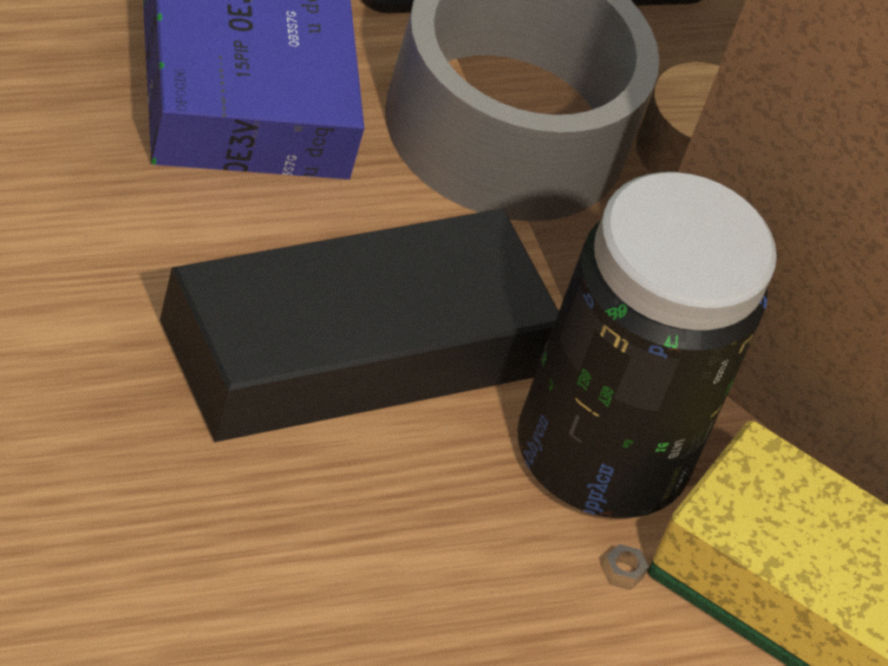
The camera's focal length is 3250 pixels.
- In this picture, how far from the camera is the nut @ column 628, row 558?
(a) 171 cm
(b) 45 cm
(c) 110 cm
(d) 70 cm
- c
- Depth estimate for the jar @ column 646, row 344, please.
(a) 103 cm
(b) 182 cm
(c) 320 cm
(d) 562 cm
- a
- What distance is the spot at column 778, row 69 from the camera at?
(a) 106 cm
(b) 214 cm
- a
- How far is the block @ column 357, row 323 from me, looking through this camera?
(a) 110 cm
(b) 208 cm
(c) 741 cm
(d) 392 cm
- a
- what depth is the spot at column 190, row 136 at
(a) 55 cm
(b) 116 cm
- b
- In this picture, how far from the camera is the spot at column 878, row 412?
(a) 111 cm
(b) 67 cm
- a
